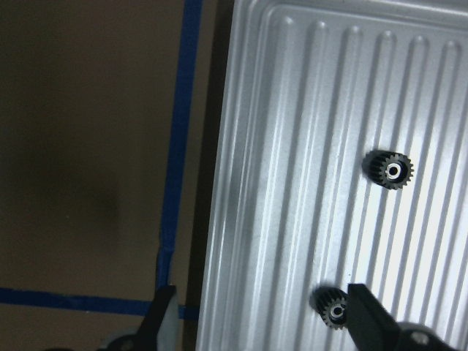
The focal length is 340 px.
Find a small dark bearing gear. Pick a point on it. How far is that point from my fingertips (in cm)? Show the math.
Where the fingertips would meet: at (260, 297), depth: about 16.0 cm
Small dark bearing gear: at (389, 168), depth: about 19.7 cm
Forward = object depth - fingertip depth = 19.7 - 16.0 = 3.7 cm
Right of the fingertips: about 7.7 cm
Down from the fingertips: about -6.2 cm
Total distance = sqrt(forward^2 + right^2 + down^2) = sqrt(3.7^2 + 7.7^2 + (-6.2)^2) = 10.6 cm
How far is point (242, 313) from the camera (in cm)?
21.3
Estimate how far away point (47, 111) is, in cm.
19.2
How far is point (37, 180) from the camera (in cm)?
19.7
